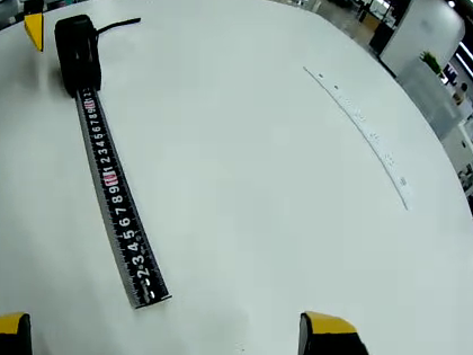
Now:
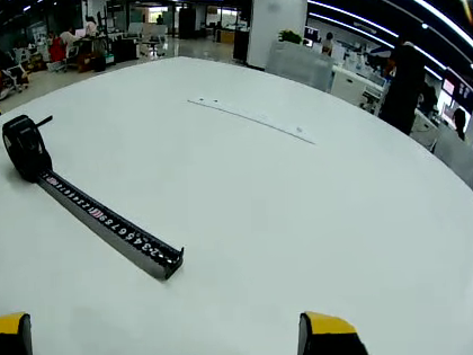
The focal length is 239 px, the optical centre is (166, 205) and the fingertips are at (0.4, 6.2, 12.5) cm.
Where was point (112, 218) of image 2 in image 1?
[123, 195]
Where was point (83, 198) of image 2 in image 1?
[108, 148]
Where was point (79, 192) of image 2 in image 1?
[108, 136]
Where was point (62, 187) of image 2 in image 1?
[95, 119]
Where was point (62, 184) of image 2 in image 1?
[98, 114]
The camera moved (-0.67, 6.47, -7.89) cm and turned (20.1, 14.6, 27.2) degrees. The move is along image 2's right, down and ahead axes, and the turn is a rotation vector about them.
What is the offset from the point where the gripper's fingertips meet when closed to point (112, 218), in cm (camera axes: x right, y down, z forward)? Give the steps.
Match in image 1: (123, 195)
Lens distortion: small
Corrected for the turn = (123, 195) rotated by (-20.1, -14.6, -27.2) degrees = (74, 322)
Shift in y = 322 − 218 = 104 px
Pixels from centre = 322 − 205 = 117 px
Depth = (focal length × move down − pixels from centre × move ahead) ÷ shift = (239 × 6.47 − 117 × (-7.89)) ÷ 104 = (1546.33 − (-923.13)) ÷ 104 = 2469.46 ÷ 104 = 23.7 cm
Right of the camera = (x − centre x) × depth ÷ focal length = (112 − 166) × 23.7 ÷ 239 = -5.4 cm
Down from the camera = (y − centre y) × depth ÷ focal length = (218 − 205) × 23.7 ÷ 239 = 1.3 cm
Offset = (right, down, depth) − fingertips = (-5.4, 1.3, 23.7) − (0.4, 6.2, 12.5) = (-5.8, -4.9, 11.2) cm
Is that point where the fingertips would close? no
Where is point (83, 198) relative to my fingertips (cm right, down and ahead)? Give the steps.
Match in image 1: (108, 148)
Lens distortion: small
Corrected for the turn = (108, 148) rotated by (-20.1, -14.6, -27.2) degrees = (38, 281)
Shift in y = 281 − 198 = 83 px
Pixels from centre = 281 − 205 = 76 px
Depth = (focal length × move down − pixels from centre × move ahead) ÷ shift = (239 × 6.47 − 76 × (-7.89)) ÷ 83 = (1546.33 − (-599.64)) ÷ 83 = 2145.97 ÷ 83 = 25.9 cm
Right of the camera ≈ -9.3 cm
Down from the camera ≈ -0.7 cm
Offset = (right, down, depth) − fingertips = (-9.3, -0.7, 25.9) − (0.4, 6.2, 12.5) = (-9.7, -6.9, 13.4) cm
Is that point where the fingertips would close? no
